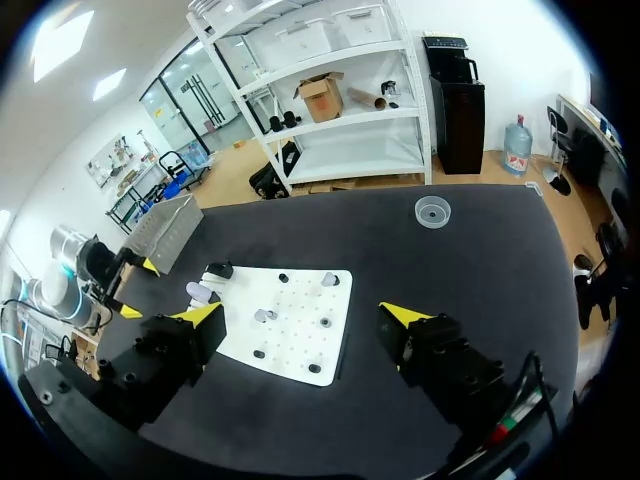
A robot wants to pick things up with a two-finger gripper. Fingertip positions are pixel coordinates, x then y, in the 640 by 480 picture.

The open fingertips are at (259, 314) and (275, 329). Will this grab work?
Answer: Yes

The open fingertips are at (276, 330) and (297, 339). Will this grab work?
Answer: No

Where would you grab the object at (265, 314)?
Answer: [[260, 334], [276, 303]]

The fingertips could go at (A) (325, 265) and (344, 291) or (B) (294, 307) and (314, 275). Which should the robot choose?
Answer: A

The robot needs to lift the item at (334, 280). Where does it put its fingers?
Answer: [[320, 296], [340, 263]]

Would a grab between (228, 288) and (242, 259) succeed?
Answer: No

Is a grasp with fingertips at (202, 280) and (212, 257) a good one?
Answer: No

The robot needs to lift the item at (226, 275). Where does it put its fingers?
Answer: [[217, 282], [228, 261]]

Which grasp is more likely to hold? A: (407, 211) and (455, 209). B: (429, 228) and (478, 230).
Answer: A

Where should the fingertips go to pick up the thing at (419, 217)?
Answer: [[408, 209], [455, 215]]

